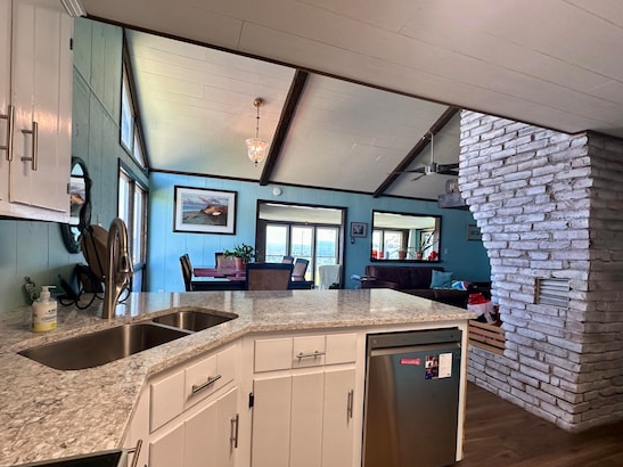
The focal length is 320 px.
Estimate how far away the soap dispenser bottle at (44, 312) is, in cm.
114.9
